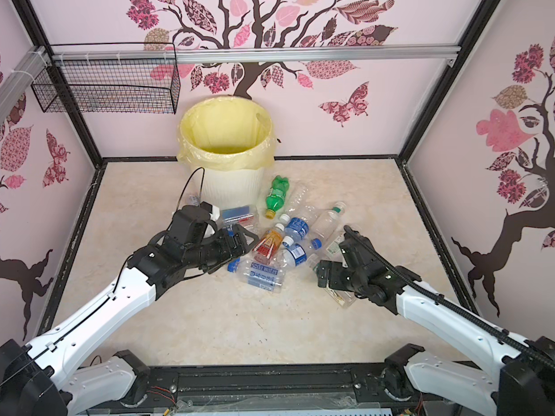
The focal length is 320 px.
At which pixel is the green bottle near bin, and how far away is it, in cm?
(279, 186), 109.3 cm
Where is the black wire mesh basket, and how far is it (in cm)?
(49, 102), 90.0 cm
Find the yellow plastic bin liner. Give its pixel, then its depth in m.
(218, 133), 1.079 m
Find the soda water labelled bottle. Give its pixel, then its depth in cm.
(264, 276), 87.4 cm
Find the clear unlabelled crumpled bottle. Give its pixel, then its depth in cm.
(298, 201), 104.7 cm
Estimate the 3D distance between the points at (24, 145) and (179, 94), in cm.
43.7
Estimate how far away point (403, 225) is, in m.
1.05
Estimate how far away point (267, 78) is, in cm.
103.8
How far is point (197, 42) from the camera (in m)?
0.93
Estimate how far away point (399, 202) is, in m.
1.11
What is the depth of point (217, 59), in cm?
95.0
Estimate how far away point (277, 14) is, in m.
0.88
